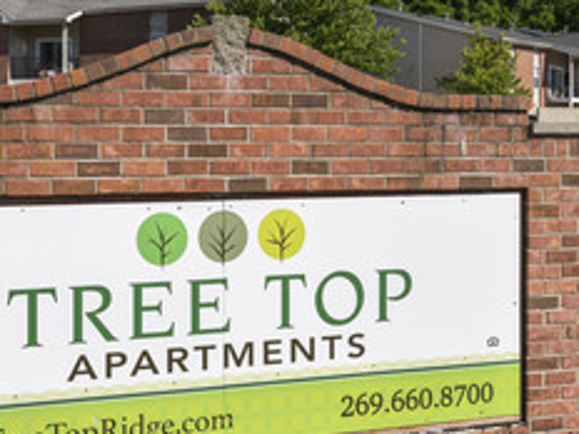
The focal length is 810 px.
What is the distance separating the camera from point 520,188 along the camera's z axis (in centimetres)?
511

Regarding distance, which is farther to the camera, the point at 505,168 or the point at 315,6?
the point at 315,6

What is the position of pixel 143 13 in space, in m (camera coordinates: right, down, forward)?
(-6.37, -8.89, 34.31)

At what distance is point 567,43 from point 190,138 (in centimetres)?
4561

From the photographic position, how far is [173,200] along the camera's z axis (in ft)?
13.9

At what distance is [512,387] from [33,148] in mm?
3145

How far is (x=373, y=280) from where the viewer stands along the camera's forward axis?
479 centimetres

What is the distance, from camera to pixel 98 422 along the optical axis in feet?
13.8

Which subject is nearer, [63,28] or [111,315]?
[111,315]

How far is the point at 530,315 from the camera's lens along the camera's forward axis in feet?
17.0

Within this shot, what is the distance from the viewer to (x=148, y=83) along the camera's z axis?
411 cm

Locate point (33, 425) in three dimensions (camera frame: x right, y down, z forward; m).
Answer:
(-1.28, 1.03, 4.05)

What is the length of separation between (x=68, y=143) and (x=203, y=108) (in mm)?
742

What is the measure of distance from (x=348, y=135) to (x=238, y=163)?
0.67m

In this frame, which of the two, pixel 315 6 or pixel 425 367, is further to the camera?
pixel 315 6

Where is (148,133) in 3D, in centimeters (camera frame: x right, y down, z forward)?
(-73, -43, 413)

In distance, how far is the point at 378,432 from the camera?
4869 millimetres

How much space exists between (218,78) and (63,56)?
3302 centimetres

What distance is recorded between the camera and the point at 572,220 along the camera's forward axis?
5.27 meters

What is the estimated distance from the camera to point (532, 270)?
516 centimetres

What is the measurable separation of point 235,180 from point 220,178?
0.29 ft

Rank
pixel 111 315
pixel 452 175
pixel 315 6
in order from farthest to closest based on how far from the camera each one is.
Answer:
pixel 315 6, pixel 452 175, pixel 111 315

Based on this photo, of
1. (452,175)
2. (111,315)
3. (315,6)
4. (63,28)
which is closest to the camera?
(111,315)
